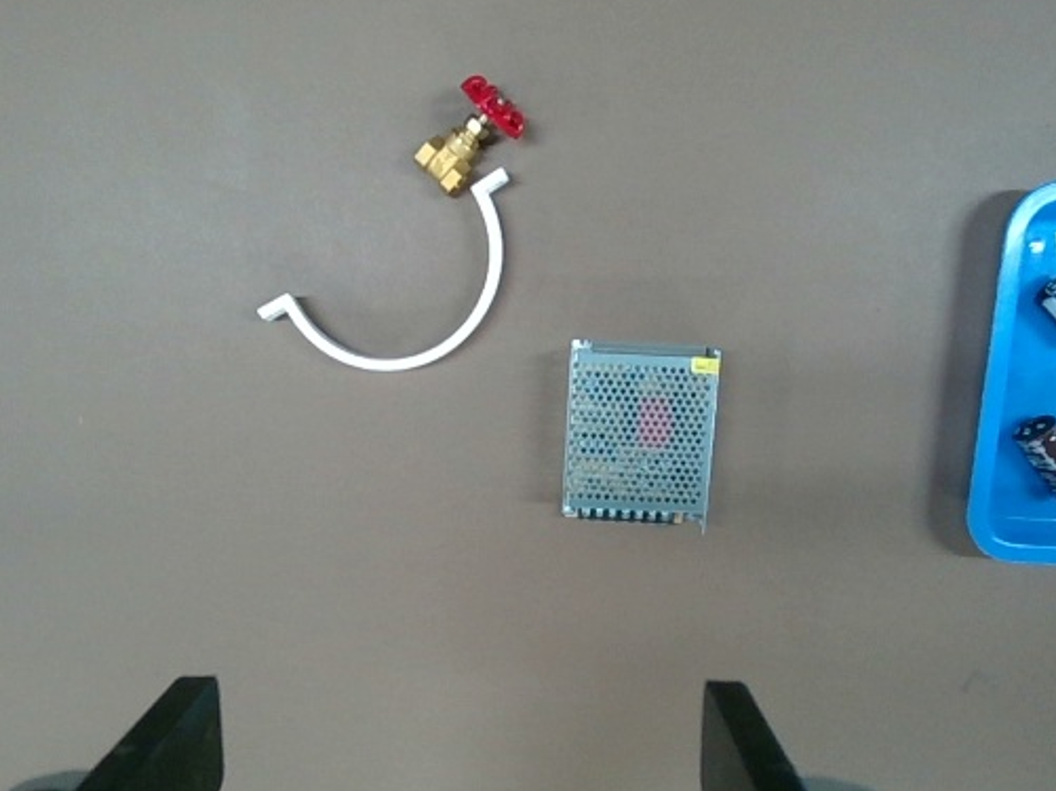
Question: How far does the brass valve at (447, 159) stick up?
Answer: 39 mm.

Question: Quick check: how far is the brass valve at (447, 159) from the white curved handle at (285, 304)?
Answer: 150 mm.

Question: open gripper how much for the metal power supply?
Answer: 98 mm.

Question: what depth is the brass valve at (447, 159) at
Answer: 551 mm.

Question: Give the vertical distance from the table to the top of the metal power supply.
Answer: 39 mm.

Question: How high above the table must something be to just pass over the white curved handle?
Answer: 25 mm.

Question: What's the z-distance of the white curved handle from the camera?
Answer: 569 mm.

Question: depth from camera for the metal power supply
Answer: 562 mm.

